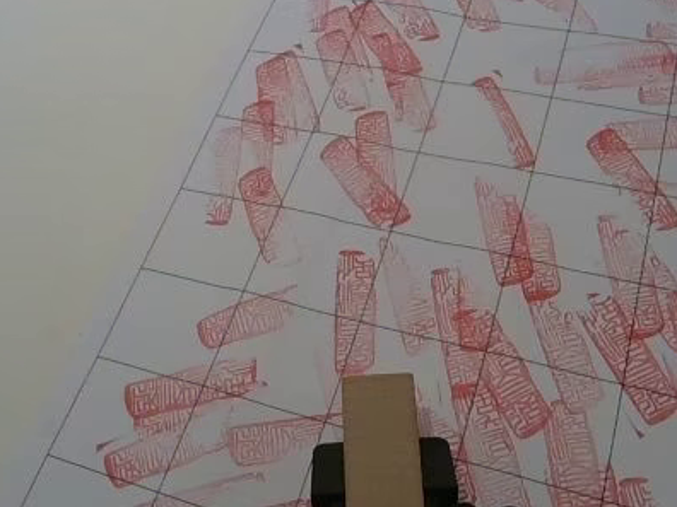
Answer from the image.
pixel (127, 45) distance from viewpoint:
27.5 cm
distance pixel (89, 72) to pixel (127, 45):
1.8 cm
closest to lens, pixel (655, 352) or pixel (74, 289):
pixel (655, 352)
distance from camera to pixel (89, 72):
27.2 cm
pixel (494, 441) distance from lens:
18.1 cm
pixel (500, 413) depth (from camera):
18.4 cm
